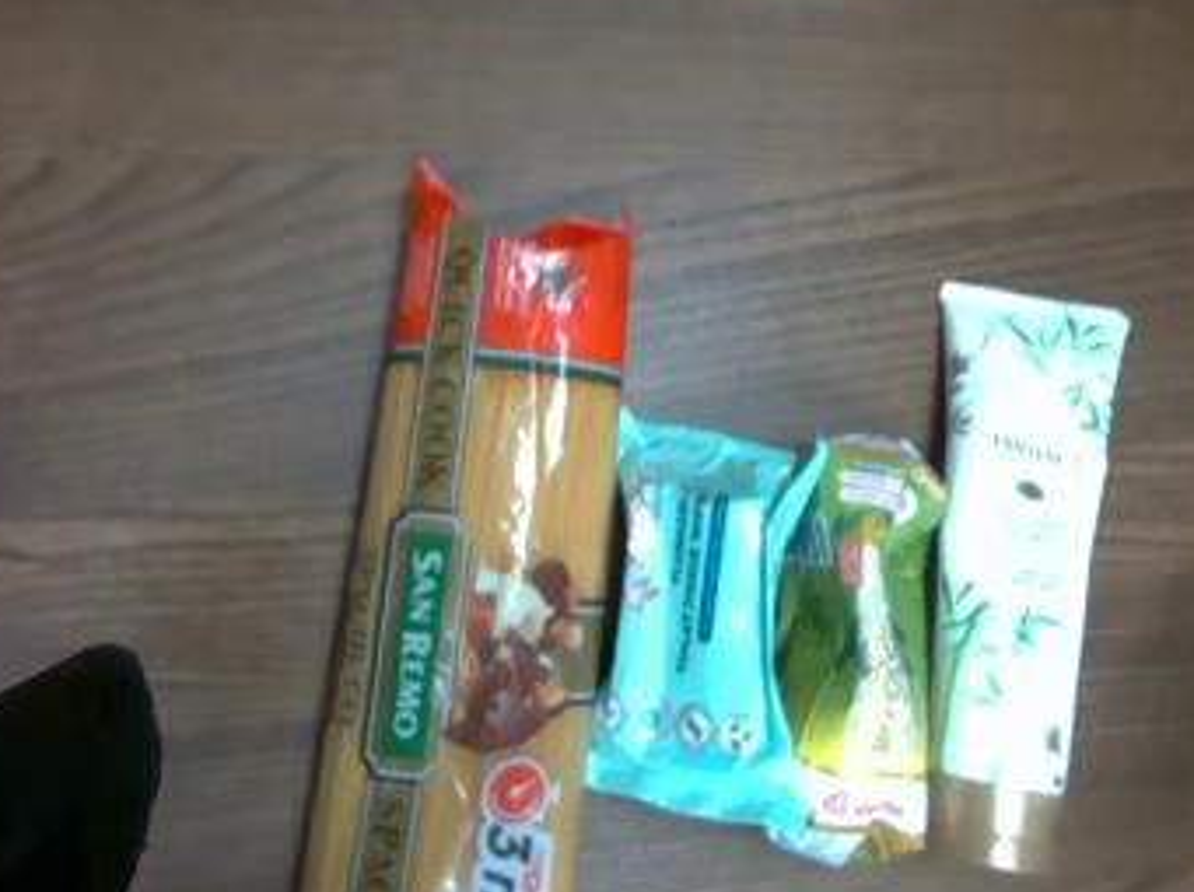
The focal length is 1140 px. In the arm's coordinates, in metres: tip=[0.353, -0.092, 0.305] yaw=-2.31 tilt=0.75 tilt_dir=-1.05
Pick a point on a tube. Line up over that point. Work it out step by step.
Tube: pixel (1031, 348)
Going straight down, the gripper lands at: (482, 624)
Offset right in the picture ≈ 0.203 m
Offset up in the picture ≈ 0.105 m
Picture right, in the arm's axes = (cos(yaw), sin(yaw)) = (cos(-2.31), sin(-2.31)) = (-0.674, -0.739)
Picture up, in the arm's axes = (-sin(yaw), cos(yaw)) = (0.739, -0.674)
Move = offset right × picture right + offset up × picture up = 0.203 × (-0.674, -0.739) + 0.105 × (0.739, -0.674) = (-0.059, -0.221) m
New position = tip + move = (0.353, -0.092) + (-0.059, -0.221) = (0.294, -0.313) m
Length of the move = √((-0.059)² + (-0.221)²) = 0.229 m
Lined up already (within 0.02 m)? 0.229 ≥ 0.02, so no
